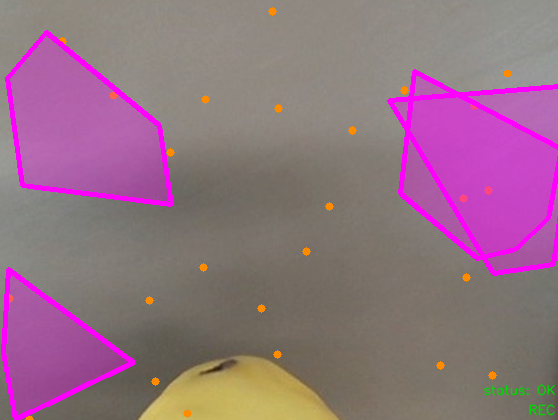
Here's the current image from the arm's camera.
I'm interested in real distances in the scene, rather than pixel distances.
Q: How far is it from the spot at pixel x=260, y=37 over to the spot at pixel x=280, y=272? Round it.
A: About 11cm, straight-line.
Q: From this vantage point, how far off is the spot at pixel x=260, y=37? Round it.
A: About 28cm.
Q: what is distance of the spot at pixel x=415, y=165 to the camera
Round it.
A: 28cm from the camera.
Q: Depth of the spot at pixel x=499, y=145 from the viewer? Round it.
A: Somewhere near 27cm.
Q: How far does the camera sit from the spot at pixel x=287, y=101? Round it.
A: Its depth is about 29cm.
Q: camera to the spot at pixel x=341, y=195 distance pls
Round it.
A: About 29cm from the camera.
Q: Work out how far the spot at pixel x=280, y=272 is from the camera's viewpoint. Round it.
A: Maybe 29cm.
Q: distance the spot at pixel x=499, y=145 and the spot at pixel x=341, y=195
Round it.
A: About 7cm apart.
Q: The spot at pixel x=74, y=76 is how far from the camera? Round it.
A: Estimated at 30cm.
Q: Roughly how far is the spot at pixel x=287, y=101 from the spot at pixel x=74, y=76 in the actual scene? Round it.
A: Straight line: 10cm.
